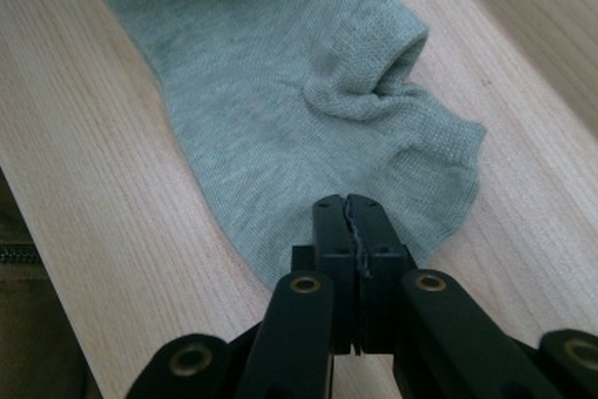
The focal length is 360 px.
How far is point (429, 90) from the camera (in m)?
0.12
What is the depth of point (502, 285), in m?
0.11
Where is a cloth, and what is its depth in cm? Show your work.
Pixel: (304, 125)
Endpoints: (193, 166), (417, 56)
Span in the image = √((417 − 193)² + (166 − 56)²) = 250 px
Physical span ≈ 8.0 cm
Depth = focal length × physical span ÷ span in the image = 360 × 8.0 ÷ 250 = 11.5 cm
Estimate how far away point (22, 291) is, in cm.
14.5
